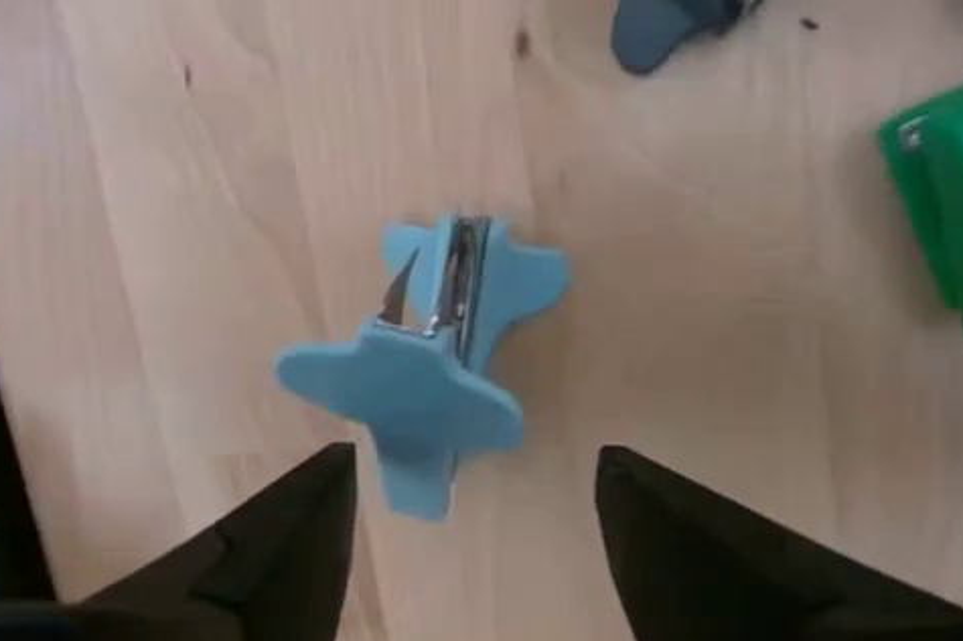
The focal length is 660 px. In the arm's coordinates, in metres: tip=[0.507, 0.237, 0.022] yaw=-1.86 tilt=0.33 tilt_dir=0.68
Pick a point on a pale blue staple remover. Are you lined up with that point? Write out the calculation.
Pale blue staple remover: pixel (426, 376)
Going straight down, the gripper lands at: (513, 434)
Error right in the picture ≈ -0.006 m
Error up in the picture ≈ 0.020 m
Picture right, in the arm's axes = (cos(yaw), sin(yaw)) = (cos(-1.86), sin(-1.86)) = (-0.285, -0.958)
Picture up, in the arm's axes = (-sin(yaw), cos(yaw)) = (0.958, -0.285)
Move = error right × picture right + error up × picture up = -0.006 × (-0.285, -0.958) + 0.020 × (0.958, -0.285) = (0.021, 0.000) m
Target = tip + move = (0.507, 0.237) + (0.021, 0.000) = (0.528, 0.237) m
Distance to move = √(0.021² + 0.000²) = 0.021 m
Lined up (within 0.02 m)? 0.021 ≥ 0.02, so no
